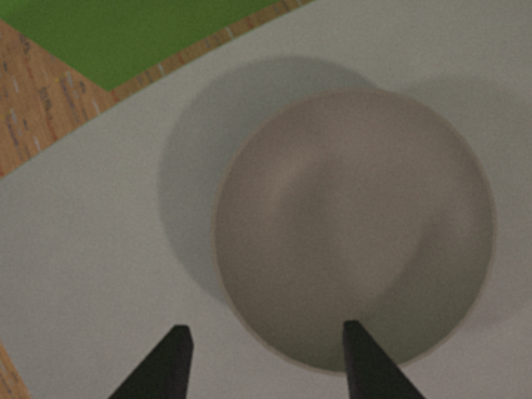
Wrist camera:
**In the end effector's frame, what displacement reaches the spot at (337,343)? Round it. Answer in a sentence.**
Relative to the gripper's fingertips, the spot at (337,343) is positioned 1 in right, 5 in down and 4 in forward.

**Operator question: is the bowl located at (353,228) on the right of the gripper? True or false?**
true

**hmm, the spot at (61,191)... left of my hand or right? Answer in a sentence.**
From the hand's current position, the spot at (61,191) is to the left.

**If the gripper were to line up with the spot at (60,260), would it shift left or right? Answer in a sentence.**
In the photo, the spot at (60,260) is found to the left of the gripper.

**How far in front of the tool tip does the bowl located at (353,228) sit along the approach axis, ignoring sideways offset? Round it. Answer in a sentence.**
The approach-axis offset between the TCP and the bowl located at (353,228) is 6 in.

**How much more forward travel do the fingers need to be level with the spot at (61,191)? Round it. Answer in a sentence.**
The forward distance from the fingertips along the gripper's pointing direction to the spot at (61,191) is 7 in.

